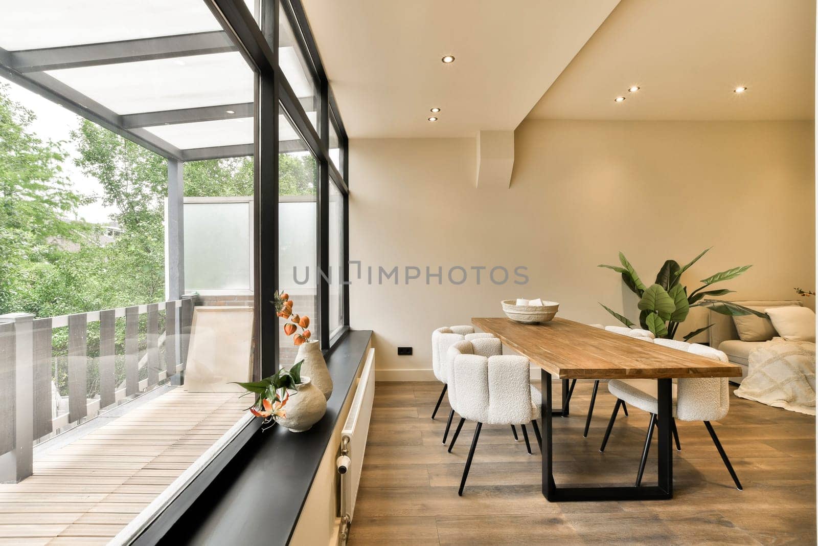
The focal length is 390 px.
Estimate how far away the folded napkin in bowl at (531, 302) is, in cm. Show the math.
Edge pixels: (515, 302), (544, 302)
True size ≈ 23.6 cm
Size in the image = 544 − 515 = 29 px
Depth = focal length × true size / size in the image = 390 × 23.6 / 29 = 317.4 cm
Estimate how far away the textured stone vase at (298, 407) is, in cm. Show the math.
Edge pixels: (309, 378), (279, 425)
True size ≈ 20.1 cm
Size in the image = √((309 − 279)² + (425 − 378)²) = 56 px
Depth = focal length × true size / size in the image = 390 × 20.1 / 56 = 140.0 cm
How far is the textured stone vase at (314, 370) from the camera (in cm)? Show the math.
Edge pixels: (307, 340), (327, 400)
True size ≈ 25.3 cm
Size in the image = √((327 − 307)² + (400 − 340)²) = 63 px
Depth = focal length × true size / size in the image = 390 × 25.3 / 63 = 156.6 cm
